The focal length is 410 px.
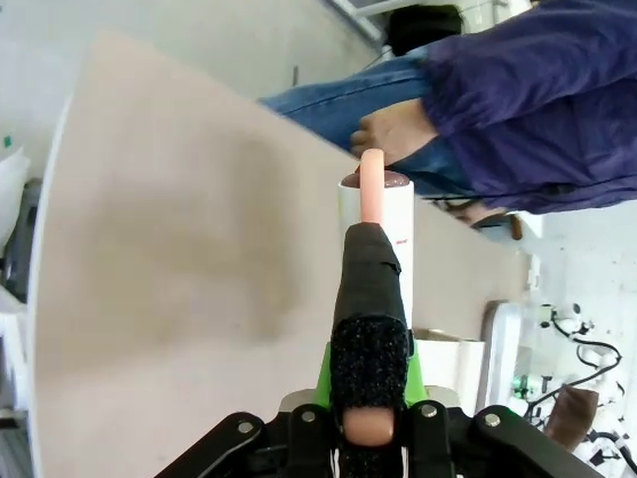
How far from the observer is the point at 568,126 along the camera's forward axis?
0.509 m

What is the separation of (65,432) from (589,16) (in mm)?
656

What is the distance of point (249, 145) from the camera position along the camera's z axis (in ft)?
0.861

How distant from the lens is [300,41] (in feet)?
5.328

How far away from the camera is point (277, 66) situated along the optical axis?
152.4 centimetres

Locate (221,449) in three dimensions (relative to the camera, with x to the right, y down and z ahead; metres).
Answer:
(-0.023, 0.049, 0.087)

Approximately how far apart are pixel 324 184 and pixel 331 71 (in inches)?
64.90

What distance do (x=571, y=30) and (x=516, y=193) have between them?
28.8cm

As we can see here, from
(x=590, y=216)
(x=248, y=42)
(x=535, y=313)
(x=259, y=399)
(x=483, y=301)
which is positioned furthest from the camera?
(x=590, y=216)

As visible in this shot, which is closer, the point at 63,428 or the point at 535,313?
the point at 63,428

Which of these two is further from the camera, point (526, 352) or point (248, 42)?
point (526, 352)

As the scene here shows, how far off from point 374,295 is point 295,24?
175.1 cm

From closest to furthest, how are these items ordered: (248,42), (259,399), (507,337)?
(259,399) < (507,337) < (248,42)

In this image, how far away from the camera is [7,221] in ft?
2.253

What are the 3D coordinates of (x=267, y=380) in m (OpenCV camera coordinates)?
(-0.037, 0.101, 0.285)

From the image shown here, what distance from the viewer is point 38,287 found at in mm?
160

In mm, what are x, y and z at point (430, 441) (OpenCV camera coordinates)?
(26, 47, 86)

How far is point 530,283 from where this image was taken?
221.7cm

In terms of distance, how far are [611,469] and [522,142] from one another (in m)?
3.786

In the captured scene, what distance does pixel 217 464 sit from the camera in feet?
0.272

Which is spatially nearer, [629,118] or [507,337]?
[629,118]

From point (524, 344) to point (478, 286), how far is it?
1.755 m

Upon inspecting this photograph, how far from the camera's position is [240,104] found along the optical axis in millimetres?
253
